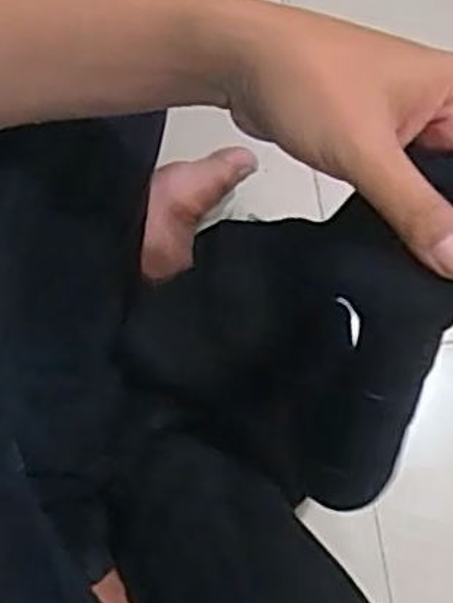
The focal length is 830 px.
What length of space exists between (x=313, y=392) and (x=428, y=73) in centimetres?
28.5

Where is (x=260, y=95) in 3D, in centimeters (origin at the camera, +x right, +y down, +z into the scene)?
(1.4, -8.7, 34.6)

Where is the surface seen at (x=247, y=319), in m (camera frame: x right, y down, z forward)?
(0.014, 0.012, 0.597)

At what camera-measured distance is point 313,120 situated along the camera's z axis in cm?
33.3

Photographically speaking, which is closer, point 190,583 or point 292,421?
point 190,583

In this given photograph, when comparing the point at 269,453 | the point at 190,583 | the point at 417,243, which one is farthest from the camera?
the point at 269,453

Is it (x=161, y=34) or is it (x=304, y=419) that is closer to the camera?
(x=161, y=34)

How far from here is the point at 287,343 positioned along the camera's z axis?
0.590 m

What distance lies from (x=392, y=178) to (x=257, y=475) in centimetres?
26.3

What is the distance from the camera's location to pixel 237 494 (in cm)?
52.8

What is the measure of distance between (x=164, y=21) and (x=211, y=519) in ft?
0.978

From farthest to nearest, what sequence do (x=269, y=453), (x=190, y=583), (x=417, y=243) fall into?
(x=269, y=453) > (x=190, y=583) > (x=417, y=243)

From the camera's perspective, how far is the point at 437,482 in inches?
26.29

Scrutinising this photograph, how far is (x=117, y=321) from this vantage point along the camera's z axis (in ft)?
1.795

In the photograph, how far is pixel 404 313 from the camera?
23.27 inches

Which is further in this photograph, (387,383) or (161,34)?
(387,383)

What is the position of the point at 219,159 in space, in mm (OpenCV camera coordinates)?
(-5, -103, 599)

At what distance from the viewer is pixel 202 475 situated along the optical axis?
533 mm

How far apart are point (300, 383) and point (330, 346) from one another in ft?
0.116

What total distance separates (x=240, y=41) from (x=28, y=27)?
11.0cm

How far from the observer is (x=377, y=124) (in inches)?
13.09

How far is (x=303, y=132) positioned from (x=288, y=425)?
0.265 m

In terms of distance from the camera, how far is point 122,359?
550mm
